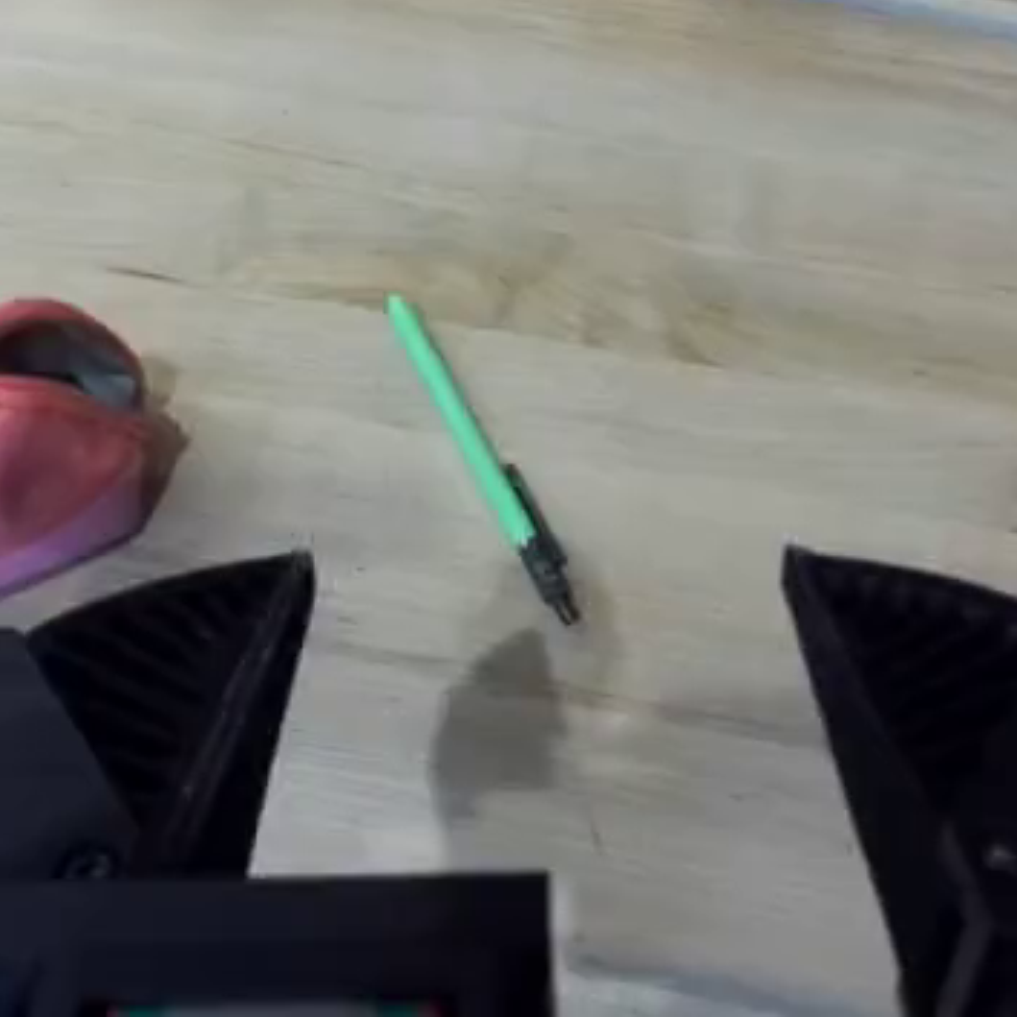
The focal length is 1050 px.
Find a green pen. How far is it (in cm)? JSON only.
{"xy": [499, 479], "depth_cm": 39.4}
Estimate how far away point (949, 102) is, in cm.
42.9
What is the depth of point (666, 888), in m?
0.36
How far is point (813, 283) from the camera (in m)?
0.41
